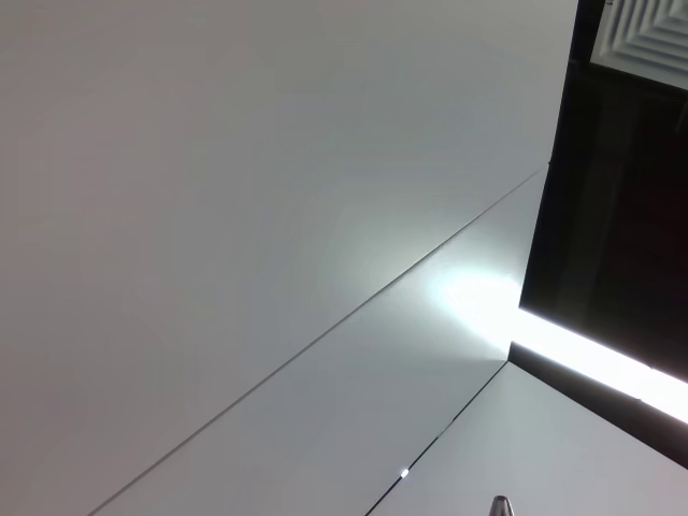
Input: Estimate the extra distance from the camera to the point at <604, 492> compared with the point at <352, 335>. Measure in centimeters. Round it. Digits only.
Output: 26
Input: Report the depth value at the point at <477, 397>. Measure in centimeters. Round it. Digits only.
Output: 115
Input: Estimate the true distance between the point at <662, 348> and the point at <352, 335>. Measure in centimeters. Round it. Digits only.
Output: 232
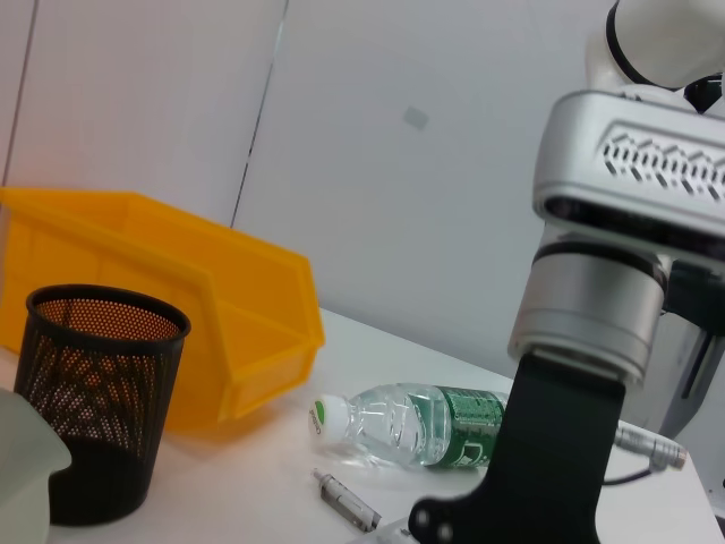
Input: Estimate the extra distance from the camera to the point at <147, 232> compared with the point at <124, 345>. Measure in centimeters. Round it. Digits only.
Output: 27
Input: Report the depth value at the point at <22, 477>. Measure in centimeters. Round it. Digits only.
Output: 30
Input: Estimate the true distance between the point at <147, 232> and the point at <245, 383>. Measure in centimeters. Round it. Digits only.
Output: 22
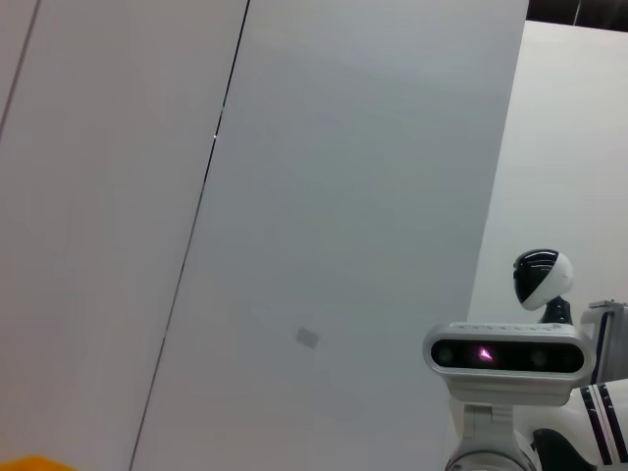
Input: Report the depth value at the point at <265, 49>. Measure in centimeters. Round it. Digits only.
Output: 89
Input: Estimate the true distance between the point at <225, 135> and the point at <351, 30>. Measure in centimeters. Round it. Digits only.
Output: 24
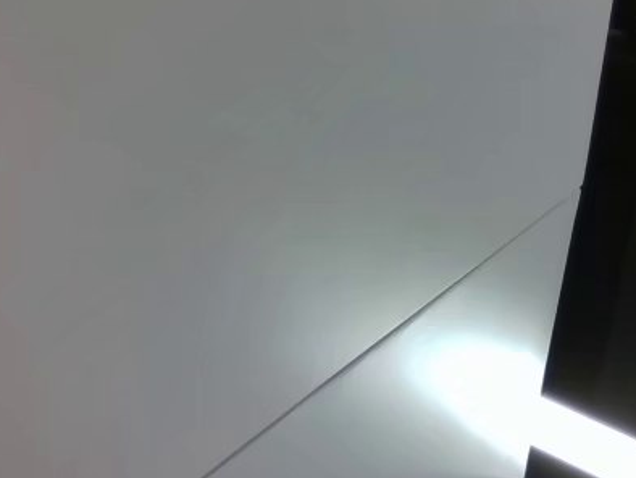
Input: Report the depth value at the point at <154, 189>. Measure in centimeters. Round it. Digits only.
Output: 52
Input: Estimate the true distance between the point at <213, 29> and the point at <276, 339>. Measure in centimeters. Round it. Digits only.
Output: 23
